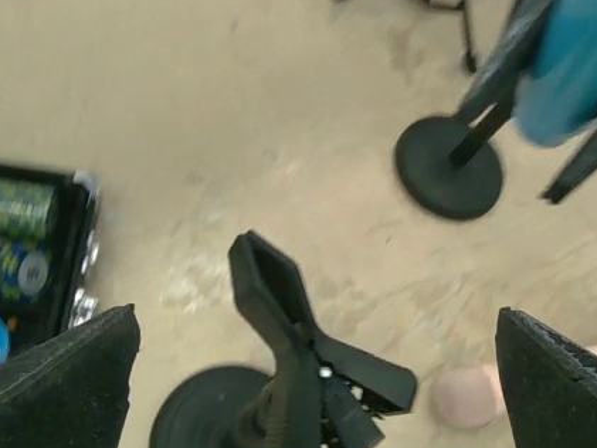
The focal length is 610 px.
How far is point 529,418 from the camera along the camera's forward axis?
11.8cm

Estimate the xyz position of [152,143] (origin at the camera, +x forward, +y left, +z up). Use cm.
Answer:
(51.8, 12.0, 6.7)

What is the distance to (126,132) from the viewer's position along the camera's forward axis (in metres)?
0.516

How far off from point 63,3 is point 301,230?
0.961 feet

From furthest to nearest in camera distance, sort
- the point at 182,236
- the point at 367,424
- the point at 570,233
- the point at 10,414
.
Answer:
the point at 570,233, the point at 182,236, the point at 367,424, the point at 10,414

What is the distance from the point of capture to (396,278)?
0.518 meters

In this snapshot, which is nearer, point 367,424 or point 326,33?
point 367,424

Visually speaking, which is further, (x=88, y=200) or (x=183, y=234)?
(x=183, y=234)

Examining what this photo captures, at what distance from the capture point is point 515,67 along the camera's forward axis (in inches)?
7.30

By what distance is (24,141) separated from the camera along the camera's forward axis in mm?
495

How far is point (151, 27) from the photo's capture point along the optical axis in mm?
564

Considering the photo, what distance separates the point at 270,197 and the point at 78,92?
0.181m

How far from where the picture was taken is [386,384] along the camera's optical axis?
19.5 cm

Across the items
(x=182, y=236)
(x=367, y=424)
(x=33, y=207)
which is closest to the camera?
(x=367, y=424)

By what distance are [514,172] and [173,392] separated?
0.380 m

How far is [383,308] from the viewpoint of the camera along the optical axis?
505 millimetres

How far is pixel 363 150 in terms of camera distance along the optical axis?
56.3 centimetres

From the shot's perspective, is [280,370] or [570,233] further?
[570,233]

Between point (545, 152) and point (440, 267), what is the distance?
0.188 m

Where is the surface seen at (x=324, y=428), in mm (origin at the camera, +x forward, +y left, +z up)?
(189, -8, -64)

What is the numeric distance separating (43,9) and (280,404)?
1.579 feet

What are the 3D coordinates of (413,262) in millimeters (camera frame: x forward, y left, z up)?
(527, -101, -34)

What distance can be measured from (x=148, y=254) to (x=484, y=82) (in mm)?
348
